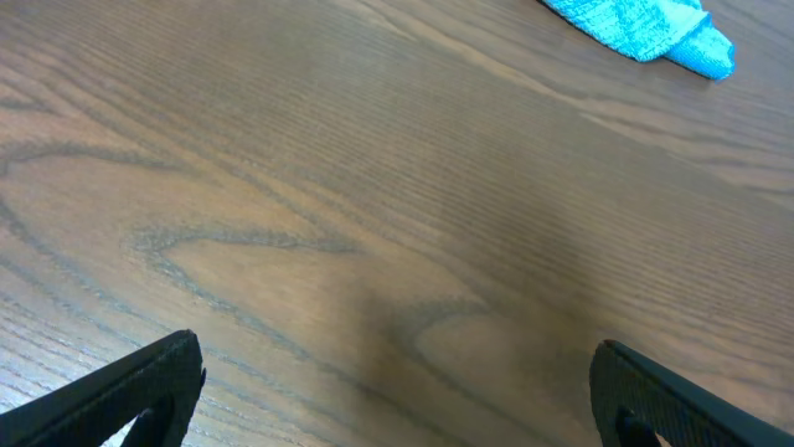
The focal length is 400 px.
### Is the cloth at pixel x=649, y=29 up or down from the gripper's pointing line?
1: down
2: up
2

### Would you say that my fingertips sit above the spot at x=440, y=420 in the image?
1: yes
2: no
1

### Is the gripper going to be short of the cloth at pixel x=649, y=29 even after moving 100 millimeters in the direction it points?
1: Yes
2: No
1

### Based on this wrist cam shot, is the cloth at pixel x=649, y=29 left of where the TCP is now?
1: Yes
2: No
2

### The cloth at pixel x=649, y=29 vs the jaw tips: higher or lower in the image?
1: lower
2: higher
2

